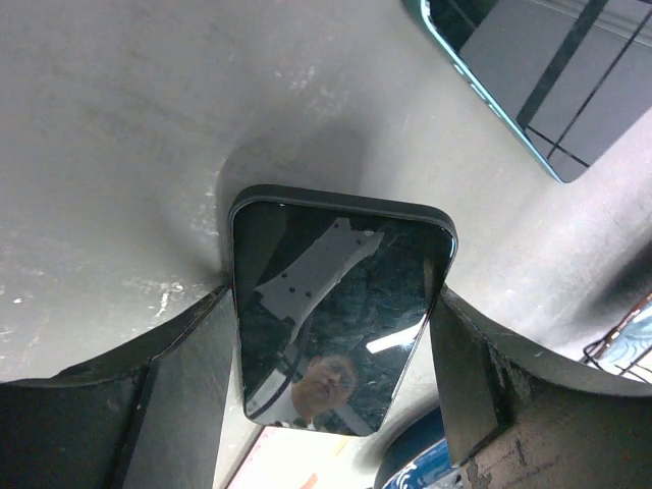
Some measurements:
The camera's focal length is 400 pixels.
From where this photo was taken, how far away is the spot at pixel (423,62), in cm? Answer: ~12.4 centimetres
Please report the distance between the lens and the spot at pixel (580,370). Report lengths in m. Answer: ~0.073 metres
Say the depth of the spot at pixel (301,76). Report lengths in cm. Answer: ~11.0 centimetres
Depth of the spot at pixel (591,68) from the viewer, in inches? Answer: ~5.9 inches
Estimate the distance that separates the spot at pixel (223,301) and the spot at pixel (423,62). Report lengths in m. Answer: ~0.098 metres
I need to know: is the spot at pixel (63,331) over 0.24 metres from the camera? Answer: No
